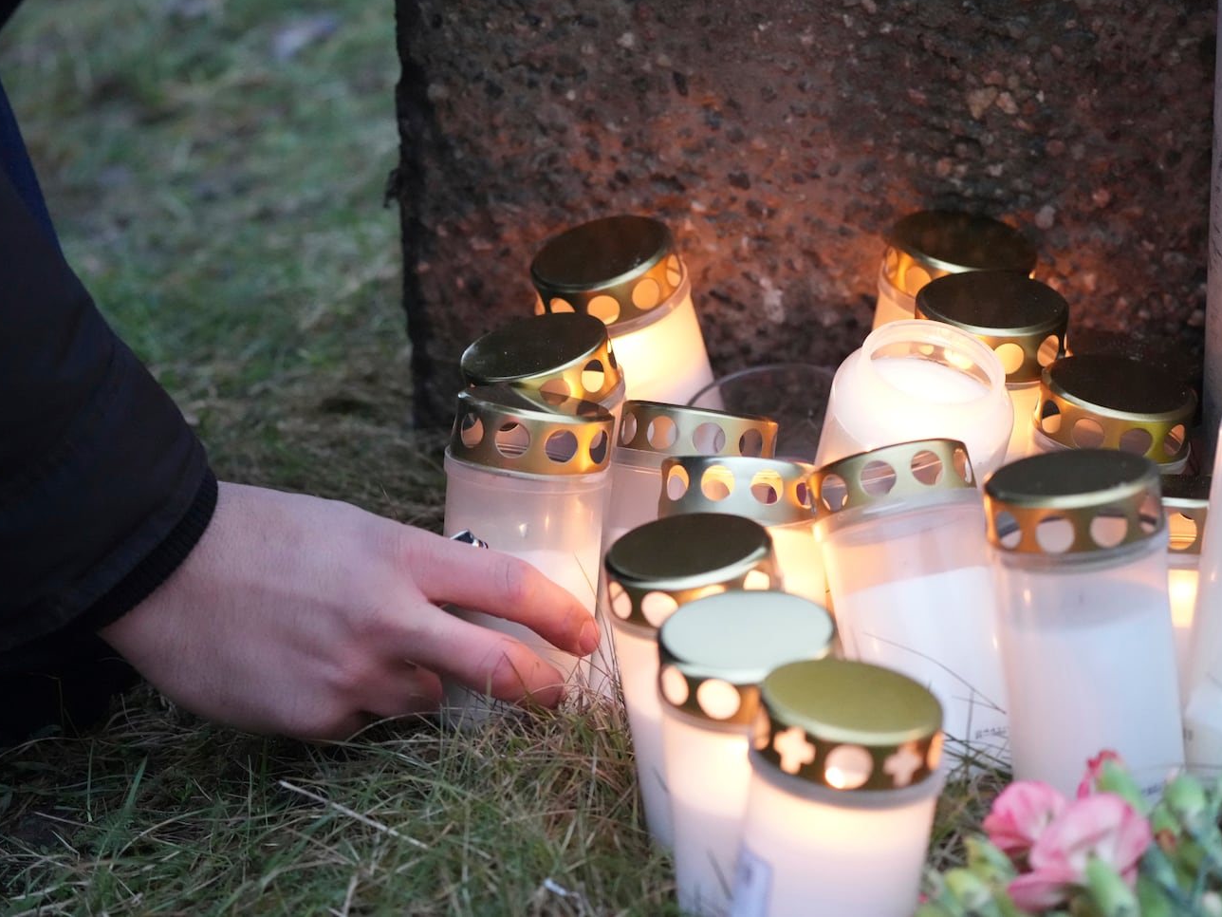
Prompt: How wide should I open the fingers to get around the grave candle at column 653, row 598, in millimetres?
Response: 67 millimetres

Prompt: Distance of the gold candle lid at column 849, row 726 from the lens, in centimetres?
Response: 75.5 centimetres

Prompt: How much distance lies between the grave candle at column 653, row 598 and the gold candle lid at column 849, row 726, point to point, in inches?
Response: 4.5 inches

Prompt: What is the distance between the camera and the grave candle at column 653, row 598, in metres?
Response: 0.845 metres

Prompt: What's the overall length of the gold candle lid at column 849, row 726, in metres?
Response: 0.064 metres

